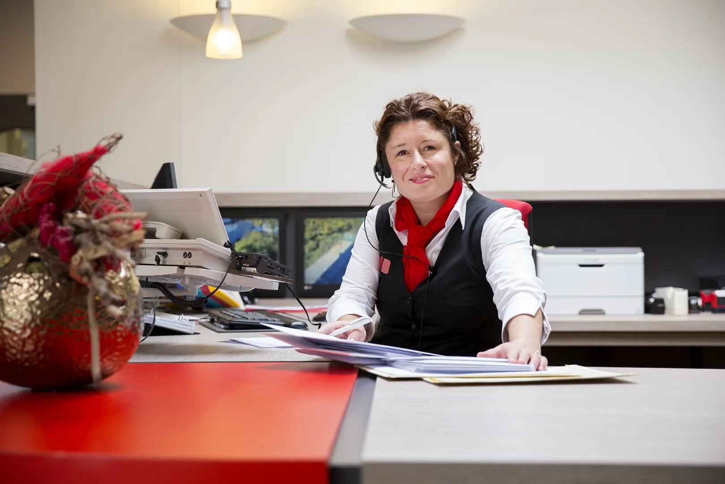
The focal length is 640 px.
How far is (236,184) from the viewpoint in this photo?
2.95 metres

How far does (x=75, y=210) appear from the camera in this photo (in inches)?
29.2

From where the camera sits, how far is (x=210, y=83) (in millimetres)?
2941

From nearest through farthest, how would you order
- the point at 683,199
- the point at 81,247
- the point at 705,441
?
the point at 705,441
the point at 81,247
the point at 683,199

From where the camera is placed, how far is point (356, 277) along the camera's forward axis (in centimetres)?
167

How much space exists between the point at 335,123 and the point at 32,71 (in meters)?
2.75

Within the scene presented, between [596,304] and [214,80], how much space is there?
6.36ft

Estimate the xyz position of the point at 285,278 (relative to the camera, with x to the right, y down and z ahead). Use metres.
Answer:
(-0.18, 0.09, 1.52)

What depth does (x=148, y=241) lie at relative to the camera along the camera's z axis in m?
1.27

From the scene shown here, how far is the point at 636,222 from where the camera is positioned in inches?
119

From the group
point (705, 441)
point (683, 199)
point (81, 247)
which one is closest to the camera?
point (705, 441)

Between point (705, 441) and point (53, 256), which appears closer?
point (705, 441)

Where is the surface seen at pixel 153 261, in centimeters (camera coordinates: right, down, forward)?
(-41, 4, 127)

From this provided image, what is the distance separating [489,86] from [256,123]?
1.07m

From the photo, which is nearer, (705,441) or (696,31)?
(705,441)

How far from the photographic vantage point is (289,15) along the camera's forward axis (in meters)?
2.95

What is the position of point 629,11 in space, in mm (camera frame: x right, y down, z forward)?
(1178, -1016, 2840)

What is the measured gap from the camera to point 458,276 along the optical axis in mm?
1555

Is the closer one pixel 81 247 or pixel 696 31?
pixel 81 247

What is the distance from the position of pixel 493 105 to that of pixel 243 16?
117 centimetres

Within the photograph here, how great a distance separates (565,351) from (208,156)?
1.88 meters

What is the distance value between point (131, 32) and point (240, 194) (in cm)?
91

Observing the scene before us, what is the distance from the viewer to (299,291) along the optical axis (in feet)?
9.82
